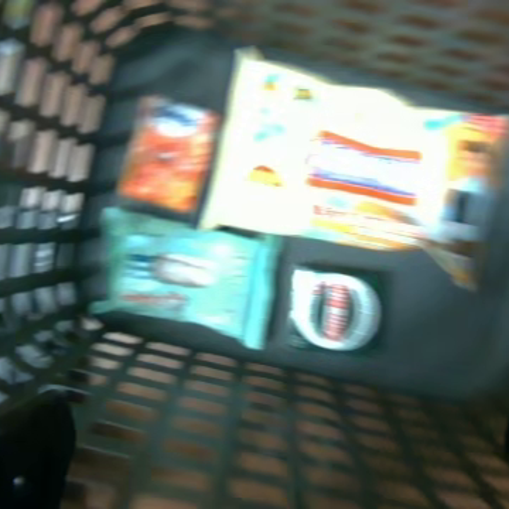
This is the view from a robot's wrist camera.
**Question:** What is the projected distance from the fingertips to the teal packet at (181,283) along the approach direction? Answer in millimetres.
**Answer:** 216mm

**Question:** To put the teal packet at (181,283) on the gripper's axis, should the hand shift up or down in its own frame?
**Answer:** down

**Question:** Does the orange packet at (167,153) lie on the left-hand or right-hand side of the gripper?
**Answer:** left

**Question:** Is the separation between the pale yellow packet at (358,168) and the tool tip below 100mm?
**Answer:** no

